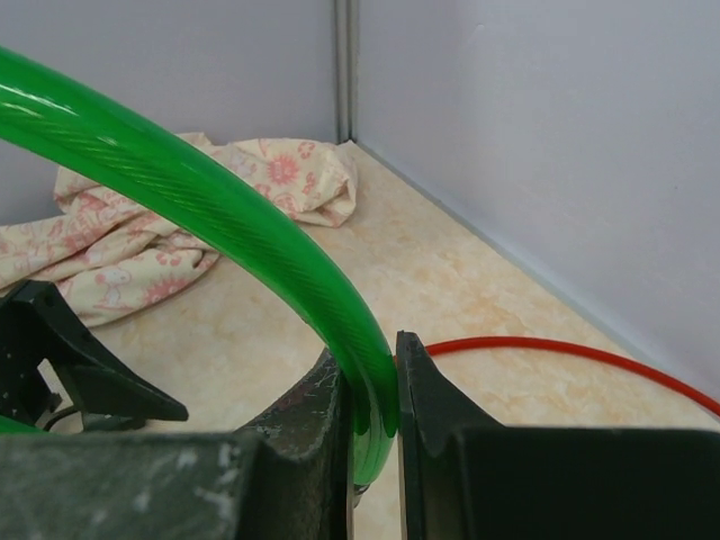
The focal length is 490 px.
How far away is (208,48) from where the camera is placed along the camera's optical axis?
693mm

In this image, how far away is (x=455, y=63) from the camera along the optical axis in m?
0.635

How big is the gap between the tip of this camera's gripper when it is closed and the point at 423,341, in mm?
420

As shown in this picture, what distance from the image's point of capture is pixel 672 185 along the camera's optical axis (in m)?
0.462

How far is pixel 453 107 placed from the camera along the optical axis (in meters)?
0.670

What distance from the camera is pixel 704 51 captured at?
0.393 metres

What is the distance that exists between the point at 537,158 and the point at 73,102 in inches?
23.27

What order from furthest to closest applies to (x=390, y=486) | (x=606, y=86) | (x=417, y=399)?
1. (x=606, y=86)
2. (x=390, y=486)
3. (x=417, y=399)

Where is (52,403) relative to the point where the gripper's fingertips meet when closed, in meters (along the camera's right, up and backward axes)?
(-0.215, -0.069, -0.194)

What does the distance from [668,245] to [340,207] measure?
406 mm

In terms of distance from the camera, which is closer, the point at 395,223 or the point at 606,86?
the point at 606,86

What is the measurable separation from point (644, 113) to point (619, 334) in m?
0.262

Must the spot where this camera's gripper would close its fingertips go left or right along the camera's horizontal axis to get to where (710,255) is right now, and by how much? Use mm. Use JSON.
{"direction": "right", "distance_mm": 342}

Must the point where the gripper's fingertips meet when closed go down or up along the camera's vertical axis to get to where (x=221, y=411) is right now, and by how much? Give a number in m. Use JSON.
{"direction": "down", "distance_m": 0.120}

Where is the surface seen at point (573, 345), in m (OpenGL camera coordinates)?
(0.247, -0.088, -0.545)

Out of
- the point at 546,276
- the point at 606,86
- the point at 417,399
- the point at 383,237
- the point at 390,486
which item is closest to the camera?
the point at 417,399

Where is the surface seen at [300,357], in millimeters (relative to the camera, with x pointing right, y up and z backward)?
(-64, -96, -545)

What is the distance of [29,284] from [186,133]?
0.469 meters

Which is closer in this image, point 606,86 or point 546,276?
point 606,86

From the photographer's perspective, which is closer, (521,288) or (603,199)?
(603,199)

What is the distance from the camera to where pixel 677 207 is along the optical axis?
466 millimetres

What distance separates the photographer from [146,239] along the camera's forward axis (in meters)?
0.601

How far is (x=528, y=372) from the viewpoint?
1.730 ft

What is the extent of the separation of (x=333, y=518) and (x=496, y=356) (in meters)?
0.503

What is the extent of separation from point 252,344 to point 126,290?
0.156 meters

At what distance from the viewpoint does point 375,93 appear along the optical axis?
80.1cm

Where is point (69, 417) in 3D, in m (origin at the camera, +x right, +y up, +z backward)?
(-0.273, -0.140, -0.477)
